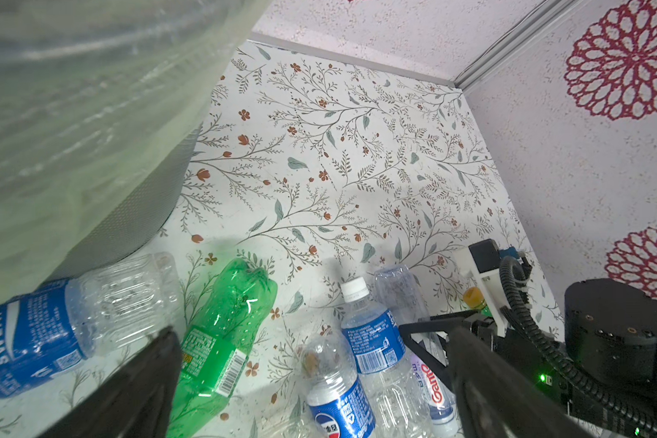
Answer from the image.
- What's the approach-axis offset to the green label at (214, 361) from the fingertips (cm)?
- about 8.2 centimeters
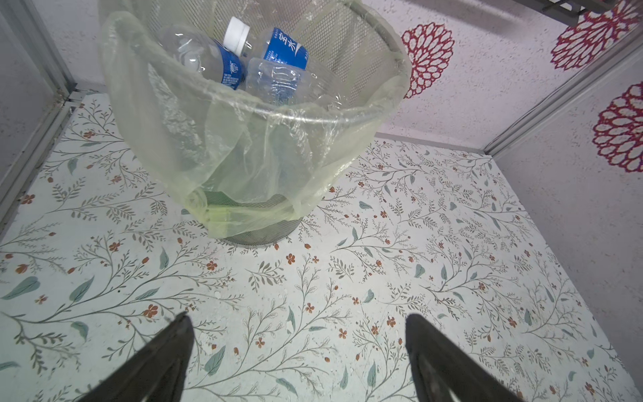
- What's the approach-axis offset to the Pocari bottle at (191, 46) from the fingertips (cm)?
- about 20.7 centimeters
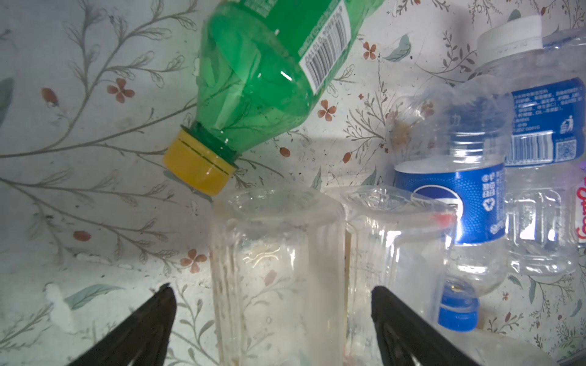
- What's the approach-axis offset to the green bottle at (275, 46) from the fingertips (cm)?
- about 2.8 centimeters
